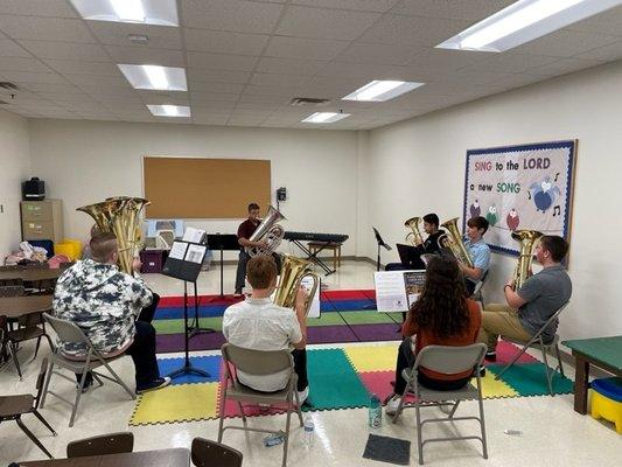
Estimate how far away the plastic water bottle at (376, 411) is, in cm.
330.5
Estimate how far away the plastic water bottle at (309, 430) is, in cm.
317.8
